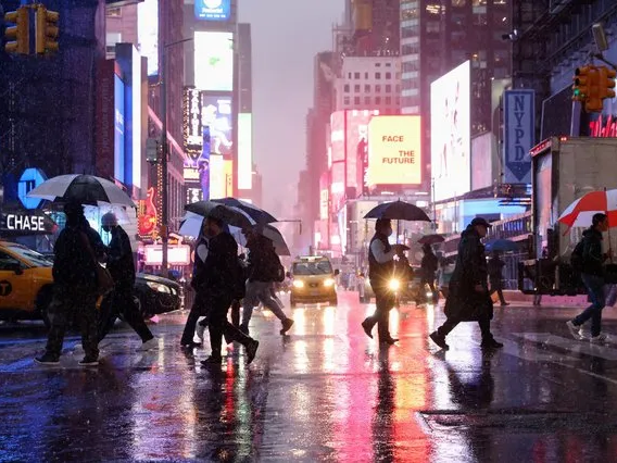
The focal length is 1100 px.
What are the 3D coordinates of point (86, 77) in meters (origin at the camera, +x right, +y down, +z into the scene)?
(-11.45, -7.92, 56.65)

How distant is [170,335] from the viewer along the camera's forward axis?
17790mm

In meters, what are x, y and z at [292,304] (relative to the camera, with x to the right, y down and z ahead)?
(-0.57, 2.64, 39.45)

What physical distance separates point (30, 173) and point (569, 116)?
25118mm

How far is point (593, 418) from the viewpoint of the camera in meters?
7.88

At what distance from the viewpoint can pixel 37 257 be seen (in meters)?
20.4

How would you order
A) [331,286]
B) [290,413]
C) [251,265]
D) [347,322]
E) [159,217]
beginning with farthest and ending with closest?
[159,217] > [331,286] > [347,322] > [251,265] > [290,413]

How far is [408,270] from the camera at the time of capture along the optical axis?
28.4 meters

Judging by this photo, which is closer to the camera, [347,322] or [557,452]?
[557,452]

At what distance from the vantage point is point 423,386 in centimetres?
1000

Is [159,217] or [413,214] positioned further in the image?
[159,217]

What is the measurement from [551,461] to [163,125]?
100 feet

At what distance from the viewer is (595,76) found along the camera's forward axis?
22923 mm

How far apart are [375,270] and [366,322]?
87 centimetres

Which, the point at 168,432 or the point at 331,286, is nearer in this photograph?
the point at 168,432

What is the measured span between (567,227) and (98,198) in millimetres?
9089

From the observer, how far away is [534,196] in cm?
2237

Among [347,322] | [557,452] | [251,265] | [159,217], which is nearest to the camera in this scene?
[557,452]

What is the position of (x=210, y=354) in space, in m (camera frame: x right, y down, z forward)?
(-1.23, 1.54, 13.72)

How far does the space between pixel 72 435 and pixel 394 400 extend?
2851 mm

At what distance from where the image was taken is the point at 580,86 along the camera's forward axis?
75.8 ft

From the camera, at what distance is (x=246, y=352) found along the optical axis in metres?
13.4

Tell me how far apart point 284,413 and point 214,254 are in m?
4.14
